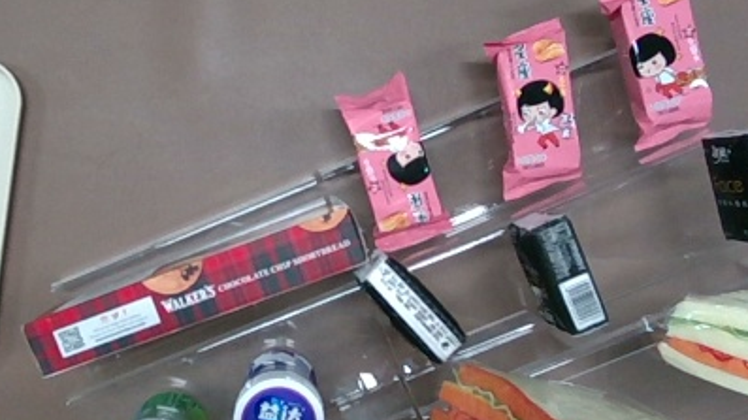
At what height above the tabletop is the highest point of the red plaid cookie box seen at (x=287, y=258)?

Approximately 11.4 cm.

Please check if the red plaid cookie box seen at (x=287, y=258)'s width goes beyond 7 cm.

No.

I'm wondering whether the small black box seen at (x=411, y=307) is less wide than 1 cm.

No.

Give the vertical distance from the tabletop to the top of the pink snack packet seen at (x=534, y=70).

Approximately 6.9 cm.

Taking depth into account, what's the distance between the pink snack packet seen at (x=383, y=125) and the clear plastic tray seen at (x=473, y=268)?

Approximately 15.2 cm.

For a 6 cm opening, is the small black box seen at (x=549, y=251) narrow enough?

Yes.

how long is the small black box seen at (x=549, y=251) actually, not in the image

Approximately 7.8 cm.

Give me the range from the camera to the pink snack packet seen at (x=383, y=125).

Approximately 51.9 cm.

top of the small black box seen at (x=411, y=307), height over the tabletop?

Approximately 14.4 cm.

